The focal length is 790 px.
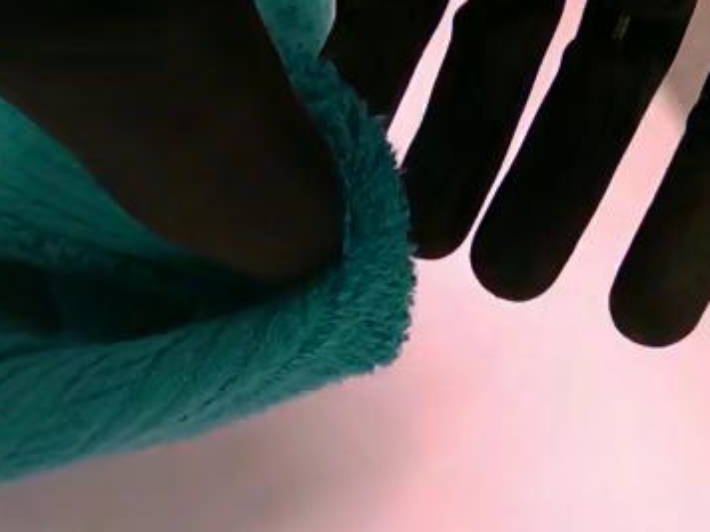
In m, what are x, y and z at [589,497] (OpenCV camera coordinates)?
(0.118, 0.116, 0.381)

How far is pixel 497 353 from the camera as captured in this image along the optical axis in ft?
1.281

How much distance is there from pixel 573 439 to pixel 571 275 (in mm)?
106

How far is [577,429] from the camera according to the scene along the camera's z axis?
15.71 inches

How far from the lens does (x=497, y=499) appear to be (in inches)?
13.75

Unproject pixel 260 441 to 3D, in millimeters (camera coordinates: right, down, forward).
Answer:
(-36, 67, 300)

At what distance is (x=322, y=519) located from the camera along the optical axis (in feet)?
0.979

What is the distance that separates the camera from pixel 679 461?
1.439 feet

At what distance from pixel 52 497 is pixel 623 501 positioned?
0.280 m

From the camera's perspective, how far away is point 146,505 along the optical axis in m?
0.267

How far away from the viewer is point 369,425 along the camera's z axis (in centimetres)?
32.9

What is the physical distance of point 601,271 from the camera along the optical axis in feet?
1.565

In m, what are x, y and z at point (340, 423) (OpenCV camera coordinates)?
(-0.006, 0.065, 0.322)

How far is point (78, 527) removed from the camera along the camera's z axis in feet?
0.829
